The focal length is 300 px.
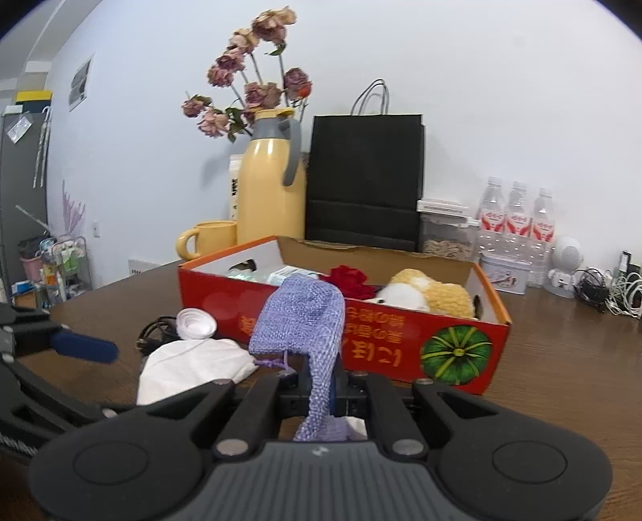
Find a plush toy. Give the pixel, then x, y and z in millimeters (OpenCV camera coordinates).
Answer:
[433,295], at (116, 6, 295)

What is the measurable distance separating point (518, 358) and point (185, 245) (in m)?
0.59

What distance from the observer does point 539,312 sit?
1.373 ft

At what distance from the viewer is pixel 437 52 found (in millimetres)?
516

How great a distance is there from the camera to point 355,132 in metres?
0.58

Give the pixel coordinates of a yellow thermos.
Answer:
(273,192)

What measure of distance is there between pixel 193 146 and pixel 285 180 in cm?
60.8

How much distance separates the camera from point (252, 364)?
0.25 m

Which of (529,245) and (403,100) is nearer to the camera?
(529,245)

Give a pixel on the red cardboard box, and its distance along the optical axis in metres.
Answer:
(401,341), 0.234 metres

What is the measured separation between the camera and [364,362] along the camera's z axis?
0.25 metres

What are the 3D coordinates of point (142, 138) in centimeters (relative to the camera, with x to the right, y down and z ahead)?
(-76.0, -63.8, 97.4)

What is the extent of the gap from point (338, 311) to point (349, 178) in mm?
530

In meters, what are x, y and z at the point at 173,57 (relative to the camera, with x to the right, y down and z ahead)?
(-0.590, -0.924, 0.804)

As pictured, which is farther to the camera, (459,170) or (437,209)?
(459,170)

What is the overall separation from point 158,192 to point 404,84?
95.7cm

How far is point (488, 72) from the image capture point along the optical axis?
486 mm

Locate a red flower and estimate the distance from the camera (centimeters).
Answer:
(349,279), 29.5 centimeters

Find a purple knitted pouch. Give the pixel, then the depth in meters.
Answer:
[305, 317], 0.162 meters

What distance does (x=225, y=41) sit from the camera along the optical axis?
2.372ft

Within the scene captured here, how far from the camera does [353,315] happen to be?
0.24 metres

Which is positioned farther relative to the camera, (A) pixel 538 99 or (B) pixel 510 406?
(A) pixel 538 99

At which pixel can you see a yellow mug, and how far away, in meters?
[209, 241], 0.574 meters
